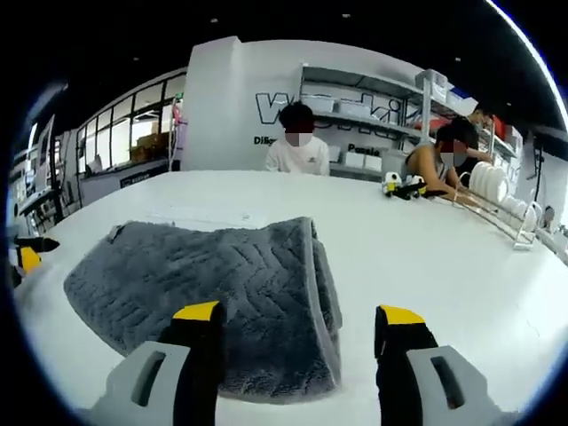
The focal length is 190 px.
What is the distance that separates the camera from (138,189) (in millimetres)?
554

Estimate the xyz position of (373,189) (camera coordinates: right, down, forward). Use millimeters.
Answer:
(327, -132, 718)

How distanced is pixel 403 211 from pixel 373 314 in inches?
16.47

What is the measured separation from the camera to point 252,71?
195.2 centimetres

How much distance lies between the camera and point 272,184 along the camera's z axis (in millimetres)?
647

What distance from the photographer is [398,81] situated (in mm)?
1890

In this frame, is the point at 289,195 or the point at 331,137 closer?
the point at 289,195

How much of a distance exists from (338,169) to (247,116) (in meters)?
1.439

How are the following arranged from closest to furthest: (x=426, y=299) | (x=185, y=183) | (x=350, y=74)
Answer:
(x=426, y=299) → (x=185, y=183) → (x=350, y=74)

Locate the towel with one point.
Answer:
(214,275)

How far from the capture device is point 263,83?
6.737 feet

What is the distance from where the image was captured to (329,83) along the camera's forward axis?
2.019m

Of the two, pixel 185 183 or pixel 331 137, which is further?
pixel 331 137

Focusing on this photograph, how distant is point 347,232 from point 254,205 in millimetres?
222

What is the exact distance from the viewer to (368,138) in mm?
2290

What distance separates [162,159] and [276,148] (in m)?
1.968

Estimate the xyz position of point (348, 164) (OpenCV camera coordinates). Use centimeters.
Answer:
(65.8, -68.5, 212.3)

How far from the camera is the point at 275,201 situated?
46.5 cm
